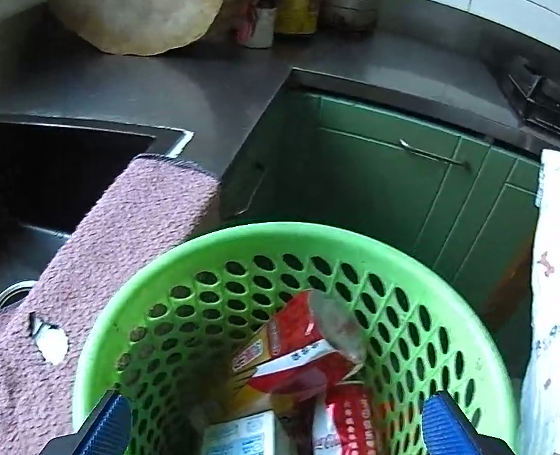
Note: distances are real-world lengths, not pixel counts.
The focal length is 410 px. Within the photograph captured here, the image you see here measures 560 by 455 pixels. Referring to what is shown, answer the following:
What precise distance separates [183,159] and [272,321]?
0.669ft

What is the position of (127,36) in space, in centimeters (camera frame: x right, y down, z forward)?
(-27.1, -35.5, 65.2)

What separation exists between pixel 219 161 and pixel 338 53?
1.585ft

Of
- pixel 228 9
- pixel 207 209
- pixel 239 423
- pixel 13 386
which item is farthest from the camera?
pixel 228 9

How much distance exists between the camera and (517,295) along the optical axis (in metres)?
0.759

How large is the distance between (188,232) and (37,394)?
17.9cm

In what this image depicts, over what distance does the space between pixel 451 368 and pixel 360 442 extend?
0.338 ft

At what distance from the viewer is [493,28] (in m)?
0.957

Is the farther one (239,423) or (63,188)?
(63,188)

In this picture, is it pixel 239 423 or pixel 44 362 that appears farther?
pixel 239 423

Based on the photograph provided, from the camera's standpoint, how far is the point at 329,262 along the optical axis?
0.323 metres

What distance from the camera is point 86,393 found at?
19.6 cm

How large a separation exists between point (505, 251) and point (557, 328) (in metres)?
0.516

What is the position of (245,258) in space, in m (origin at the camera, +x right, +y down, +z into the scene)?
(-0.027, 0.023, 0.312)

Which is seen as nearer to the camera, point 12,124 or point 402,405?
point 402,405

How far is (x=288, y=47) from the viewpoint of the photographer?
0.764 m

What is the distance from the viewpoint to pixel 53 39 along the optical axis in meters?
0.671

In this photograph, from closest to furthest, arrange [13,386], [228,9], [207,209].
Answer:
1. [13,386]
2. [207,209]
3. [228,9]

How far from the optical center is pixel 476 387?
0.242m

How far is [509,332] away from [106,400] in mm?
984

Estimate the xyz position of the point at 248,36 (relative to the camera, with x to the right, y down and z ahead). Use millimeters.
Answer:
(-54, -339, 666)

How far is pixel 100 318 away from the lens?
0.234m

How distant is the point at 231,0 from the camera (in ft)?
1.912
